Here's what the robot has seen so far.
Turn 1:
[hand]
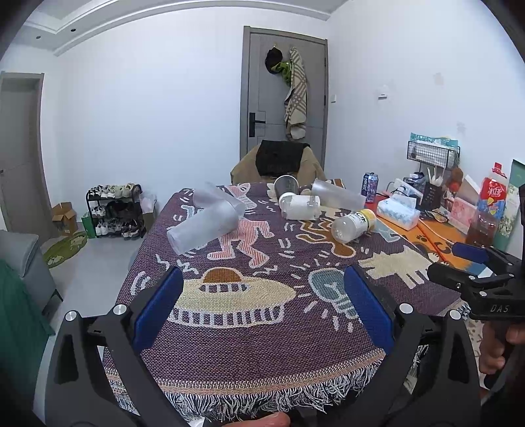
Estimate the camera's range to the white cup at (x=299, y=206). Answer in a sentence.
The camera is separated from the white cup at (x=299, y=206) by 542 millimetres.
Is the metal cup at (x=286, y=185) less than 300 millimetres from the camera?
No
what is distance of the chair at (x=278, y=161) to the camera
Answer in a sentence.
The z-distance from the camera to the chair at (x=278, y=161) is 1224 millimetres.
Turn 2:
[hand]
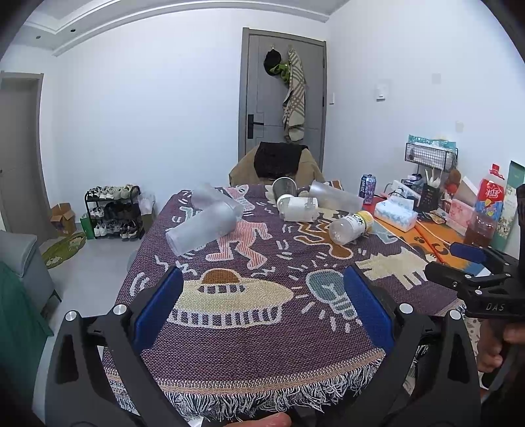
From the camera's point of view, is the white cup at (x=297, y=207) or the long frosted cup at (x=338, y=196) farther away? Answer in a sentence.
For the long frosted cup at (x=338, y=196) versus the white cup at (x=297, y=207), the deeper object is the long frosted cup.
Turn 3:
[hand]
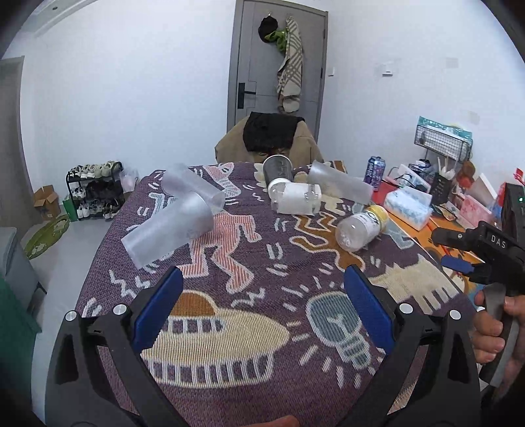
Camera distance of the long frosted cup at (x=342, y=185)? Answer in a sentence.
The long frosted cup at (x=342, y=185) appears at a camera distance of 534 millimetres.
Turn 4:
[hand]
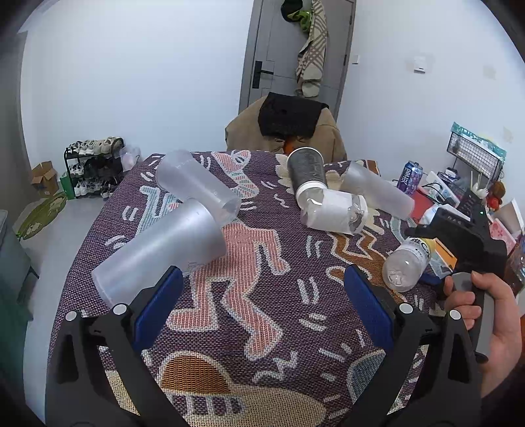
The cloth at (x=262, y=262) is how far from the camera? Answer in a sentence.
The z-distance from the camera to the cloth at (x=262, y=262) is 271 millimetres.
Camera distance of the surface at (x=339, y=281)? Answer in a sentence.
The range from the camera to the surface at (x=339, y=281) is 256 millimetres.
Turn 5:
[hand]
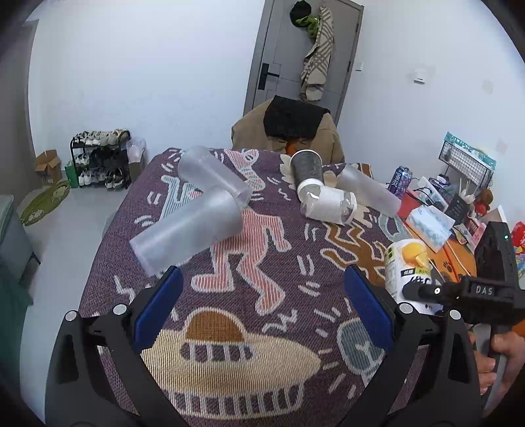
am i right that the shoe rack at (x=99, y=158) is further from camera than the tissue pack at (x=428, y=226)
Yes
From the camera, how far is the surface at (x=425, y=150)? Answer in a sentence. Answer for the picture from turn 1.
The range from the camera to the surface at (x=425, y=150) is 701 millimetres.
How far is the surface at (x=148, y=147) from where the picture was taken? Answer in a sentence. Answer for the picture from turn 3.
By my estimate, the surface at (x=148, y=147) is 1584 millimetres from the camera.
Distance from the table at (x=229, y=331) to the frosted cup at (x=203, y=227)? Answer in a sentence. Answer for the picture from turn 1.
The distance of the frosted cup at (x=203, y=227) from the table at (x=229, y=331) is about 240 millimetres.
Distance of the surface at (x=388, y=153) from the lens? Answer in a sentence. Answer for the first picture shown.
From the lens, the surface at (x=388, y=153) is about 1150 millimetres away.
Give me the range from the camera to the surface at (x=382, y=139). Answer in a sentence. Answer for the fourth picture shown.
The surface at (x=382, y=139) sits 1163 millimetres from the camera.
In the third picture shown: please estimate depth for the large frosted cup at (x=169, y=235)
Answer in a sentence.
The large frosted cup at (x=169, y=235) appears at a camera distance of 301 millimetres.
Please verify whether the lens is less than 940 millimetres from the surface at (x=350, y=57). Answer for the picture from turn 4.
No
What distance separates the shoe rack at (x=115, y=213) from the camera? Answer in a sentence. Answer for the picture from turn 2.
Measured from the camera, the shoe rack at (x=115, y=213) is 1657 millimetres away.
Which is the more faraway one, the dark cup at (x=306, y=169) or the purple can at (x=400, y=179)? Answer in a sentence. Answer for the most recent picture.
Of the dark cup at (x=306, y=169) and the purple can at (x=400, y=179), the one with the larger depth is the purple can.
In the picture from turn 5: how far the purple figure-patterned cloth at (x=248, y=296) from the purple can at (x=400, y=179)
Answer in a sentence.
Taking depth into account, the purple figure-patterned cloth at (x=248, y=296) and the purple can at (x=400, y=179) are 592 millimetres apart.
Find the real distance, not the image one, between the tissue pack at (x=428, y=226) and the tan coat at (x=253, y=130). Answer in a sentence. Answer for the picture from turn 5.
Measured point to point, the tissue pack at (x=428, y=226) and the tan coat at (x=253, y=130) are 927 millimetres apart.
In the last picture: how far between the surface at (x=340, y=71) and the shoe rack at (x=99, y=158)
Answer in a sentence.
The 3D distance between the surface at (x=340, y=71) and the shoe rack at (x=99, y=158) comes to 2348 millimetres.
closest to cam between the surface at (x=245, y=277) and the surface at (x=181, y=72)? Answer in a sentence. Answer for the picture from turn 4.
Weighing the surface at (x=245, y=277) against the surface at (x=181, y=72) for camera distance, the nearer is the surface at (x=245, y=277).
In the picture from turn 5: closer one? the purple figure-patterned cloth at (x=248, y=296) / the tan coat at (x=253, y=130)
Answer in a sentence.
Out of the purple figure-patterned cloth at (x=248, y=296) and the tan coat at (x=253, y=130), closest to the camera is the purple figure-patterned cloth.
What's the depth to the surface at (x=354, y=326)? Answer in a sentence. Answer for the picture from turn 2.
The estimated depth of the surface at (x=354, y=326) from the camera is 247 millimetres.
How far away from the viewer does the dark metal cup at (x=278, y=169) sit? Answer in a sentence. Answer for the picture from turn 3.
The dark metal cup at (x=278, y=169) appears at a camera distance of 519 millimetres.
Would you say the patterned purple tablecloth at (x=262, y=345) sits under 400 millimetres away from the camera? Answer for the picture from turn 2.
Yes
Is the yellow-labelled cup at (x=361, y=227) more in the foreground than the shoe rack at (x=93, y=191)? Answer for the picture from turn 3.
Yes
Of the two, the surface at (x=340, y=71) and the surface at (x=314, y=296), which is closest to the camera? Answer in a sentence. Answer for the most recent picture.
Of the surface at (x=340, y=71) and the surface at (x=314, y=296), nearest the camera position is the surface at (x=314, y=296).
